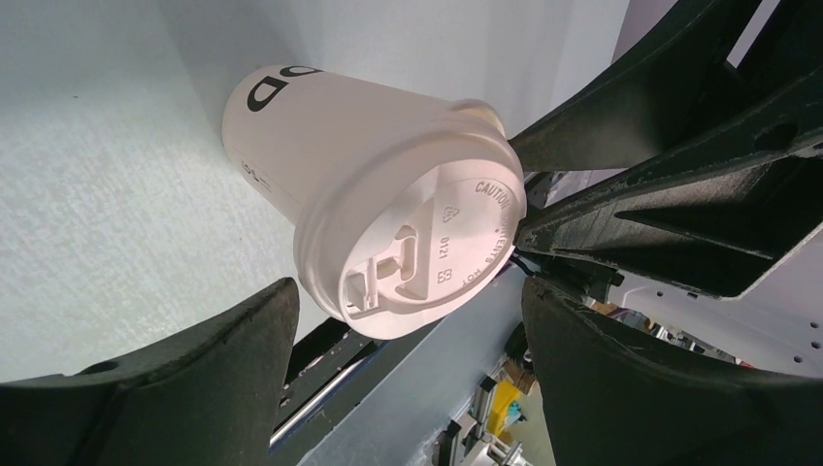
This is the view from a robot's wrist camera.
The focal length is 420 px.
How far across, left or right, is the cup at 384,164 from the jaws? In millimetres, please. 7 mm to the left
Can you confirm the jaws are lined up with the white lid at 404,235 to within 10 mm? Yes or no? no
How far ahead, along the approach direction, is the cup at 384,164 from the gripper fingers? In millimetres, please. about 11 mm
